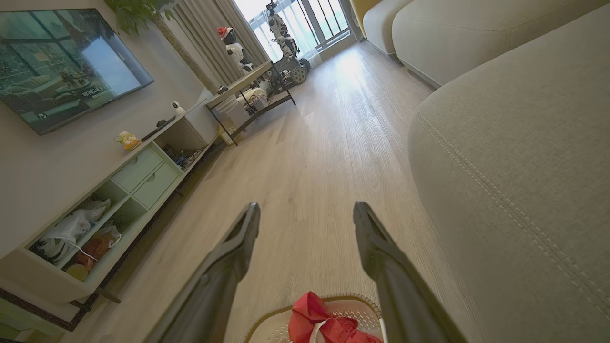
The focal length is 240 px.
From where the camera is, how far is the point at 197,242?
1.26 meters

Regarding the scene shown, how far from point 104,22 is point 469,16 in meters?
3.02

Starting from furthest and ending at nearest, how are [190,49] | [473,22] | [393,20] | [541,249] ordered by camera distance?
[190,49] → [393,20] → [473,22] → [541,249]

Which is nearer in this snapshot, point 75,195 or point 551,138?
point 551,138

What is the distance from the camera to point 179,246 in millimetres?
1362

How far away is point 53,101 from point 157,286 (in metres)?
1.54

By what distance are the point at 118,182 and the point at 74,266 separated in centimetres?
49.7

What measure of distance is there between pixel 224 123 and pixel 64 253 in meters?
1.55

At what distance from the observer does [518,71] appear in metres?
0.32

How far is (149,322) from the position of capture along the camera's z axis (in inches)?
37.53

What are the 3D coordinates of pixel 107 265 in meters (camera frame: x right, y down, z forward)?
(-1.057, 0.514, 1.243)

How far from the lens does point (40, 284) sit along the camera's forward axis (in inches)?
42.36

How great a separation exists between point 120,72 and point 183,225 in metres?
1.66

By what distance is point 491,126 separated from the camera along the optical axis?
284 mm

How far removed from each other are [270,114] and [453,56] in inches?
85.32

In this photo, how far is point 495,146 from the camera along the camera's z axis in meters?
0.26

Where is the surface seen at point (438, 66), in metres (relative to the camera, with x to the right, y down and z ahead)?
(0.502, -0.387, 0.876)

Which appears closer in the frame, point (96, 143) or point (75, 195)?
point (75, 195)

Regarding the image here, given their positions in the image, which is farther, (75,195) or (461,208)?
(75,195)

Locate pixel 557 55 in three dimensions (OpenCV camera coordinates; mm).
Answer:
(337, -152, 297)

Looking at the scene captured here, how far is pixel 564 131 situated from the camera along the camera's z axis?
218 mm

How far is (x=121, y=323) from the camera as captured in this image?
1068 millimetres

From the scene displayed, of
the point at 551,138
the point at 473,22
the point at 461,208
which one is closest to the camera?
the point at 551,138
